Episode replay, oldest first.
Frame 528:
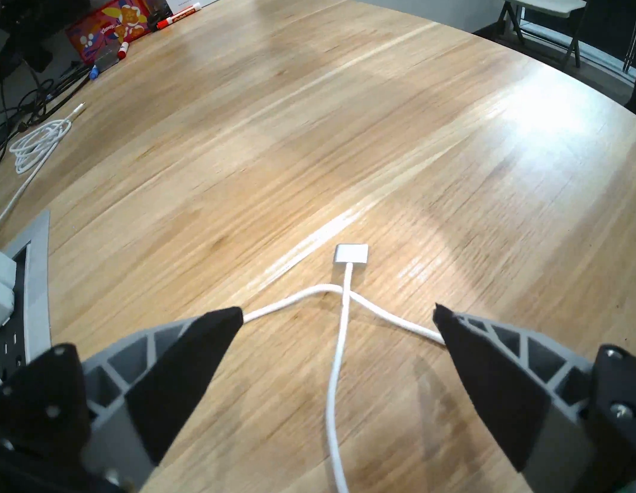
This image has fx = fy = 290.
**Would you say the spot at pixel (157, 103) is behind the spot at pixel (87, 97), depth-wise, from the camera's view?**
No.

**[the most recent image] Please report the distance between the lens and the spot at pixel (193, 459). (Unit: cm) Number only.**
12.9

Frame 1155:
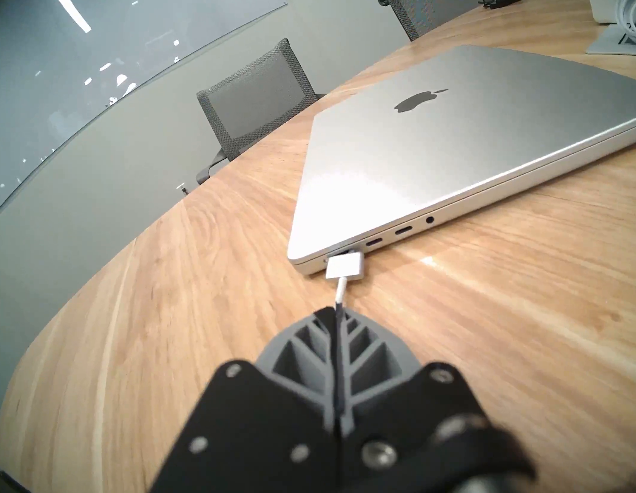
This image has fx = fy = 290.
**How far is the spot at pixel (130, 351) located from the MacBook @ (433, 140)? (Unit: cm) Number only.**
25.5

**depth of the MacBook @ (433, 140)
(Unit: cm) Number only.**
17.2

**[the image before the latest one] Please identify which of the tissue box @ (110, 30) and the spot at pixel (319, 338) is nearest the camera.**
spot at pixel (319, 338)

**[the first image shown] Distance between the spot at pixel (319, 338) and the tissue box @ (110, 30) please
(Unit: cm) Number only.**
89.7

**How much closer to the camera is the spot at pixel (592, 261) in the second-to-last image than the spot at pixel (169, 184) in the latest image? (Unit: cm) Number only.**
192.4

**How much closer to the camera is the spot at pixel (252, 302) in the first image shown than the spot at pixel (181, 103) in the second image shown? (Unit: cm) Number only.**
175.3

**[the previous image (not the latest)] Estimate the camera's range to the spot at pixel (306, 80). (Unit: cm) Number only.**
28.9

